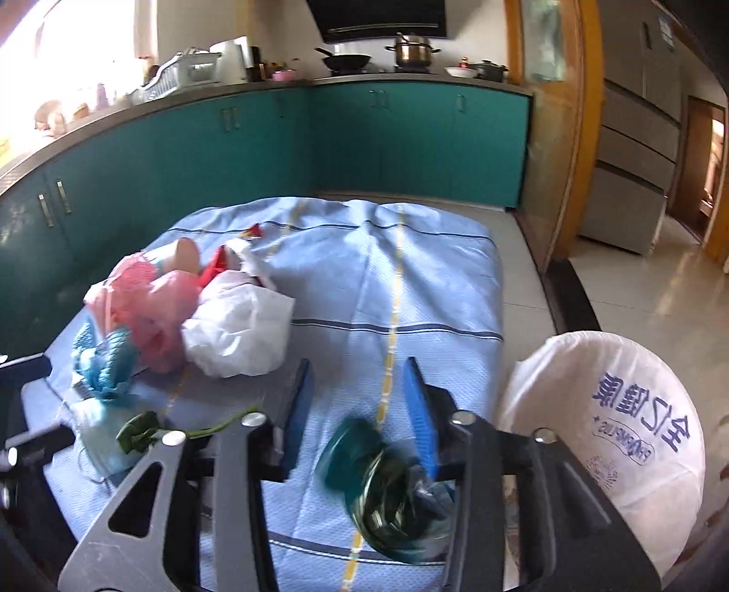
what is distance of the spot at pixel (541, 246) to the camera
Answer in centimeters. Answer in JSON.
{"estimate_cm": 106.8}
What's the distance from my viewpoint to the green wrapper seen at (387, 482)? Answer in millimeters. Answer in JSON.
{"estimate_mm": 98}
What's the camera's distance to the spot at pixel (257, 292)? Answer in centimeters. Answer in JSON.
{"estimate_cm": 17.2}
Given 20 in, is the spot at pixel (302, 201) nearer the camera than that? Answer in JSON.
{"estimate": true}
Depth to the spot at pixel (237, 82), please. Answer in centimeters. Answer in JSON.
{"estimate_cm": 86.5}
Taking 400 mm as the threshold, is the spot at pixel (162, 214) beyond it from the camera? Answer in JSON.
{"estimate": true}
